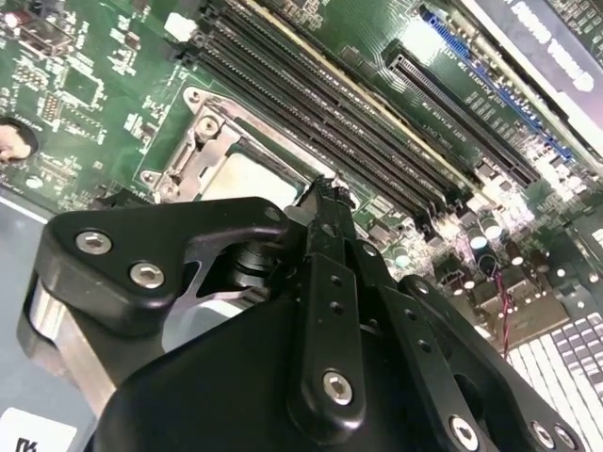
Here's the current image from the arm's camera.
Check whether the distance from the camera to pixel [392, 251] exceeds 40 centimeters. Return a boolean. False
Estimate how far from the lens pixel [457, 121] is. 15.6 centimeters.
Please compute the straight-line distance between pixel [407, 333] and pixel [472, 160]. 12.3 centimeters.
Find the depth of pixel [27, 143]. 18.7 centimeters.
Tell me how much more distant pixel [472, 160] is than pixel [322, 335]. 10.4 centimeters.
Which lies at a shorter distance from the camera: pixel [219, 319] or pixel [407, 333]? Pixel [407, 333].
Not the pixel distance, the real one: how far is pixel [219, 319] from pixel [27, 143]? 15.0 centimeters.
